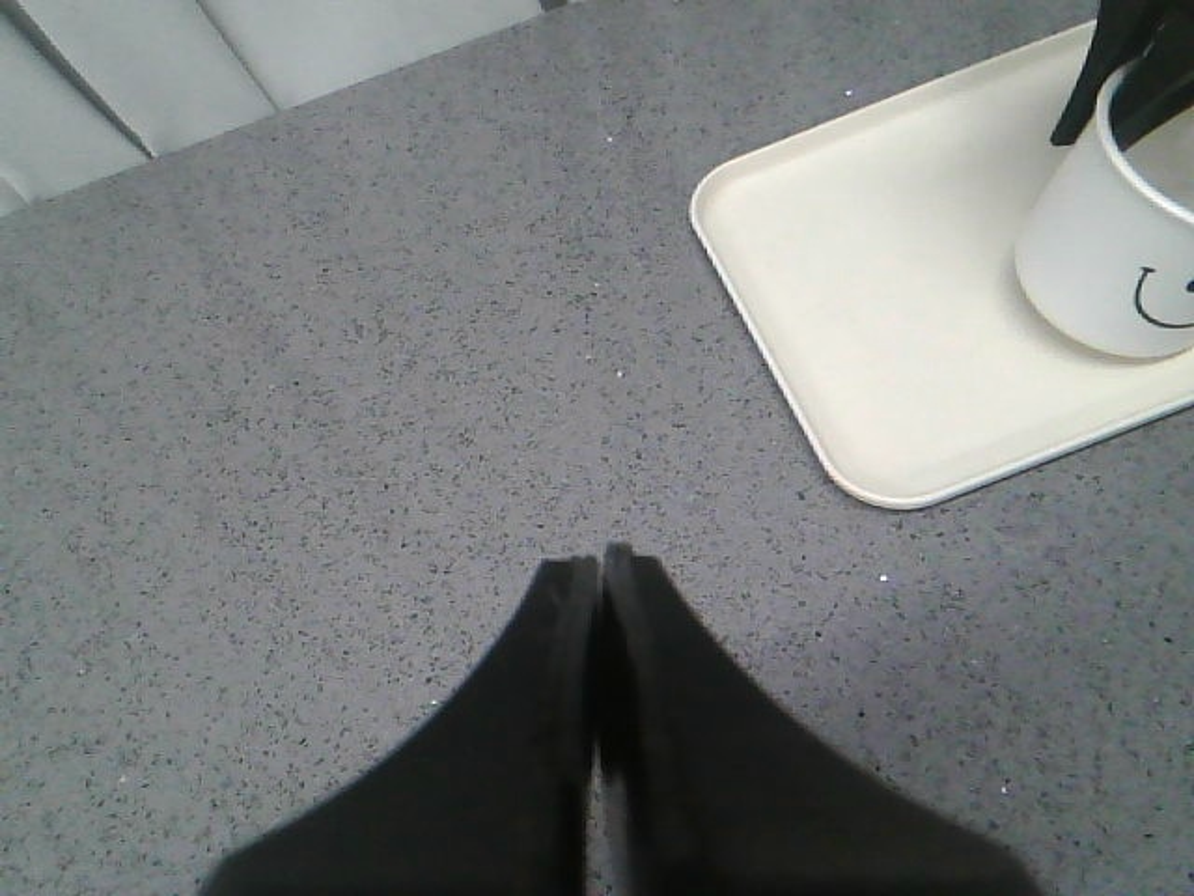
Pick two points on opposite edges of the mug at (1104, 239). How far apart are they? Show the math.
Actual span ≈ 10.5 cm
Edges: (1104, 83), (1104, 351)
Span in the image = 351 − 83 = 268 px
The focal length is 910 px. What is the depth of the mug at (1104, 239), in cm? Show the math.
Distance from the camera = focal length × actual span / span in the image = 910 × 10.5 / 268 = 35.7 cm
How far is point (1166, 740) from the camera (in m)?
0.32
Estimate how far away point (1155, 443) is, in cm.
37.6
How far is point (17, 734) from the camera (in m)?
0.41
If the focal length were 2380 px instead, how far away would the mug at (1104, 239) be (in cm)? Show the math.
Distance from the camera = focal length × actual span / span in the image = 2380 × 10.5 / 268 = 93.2 cm
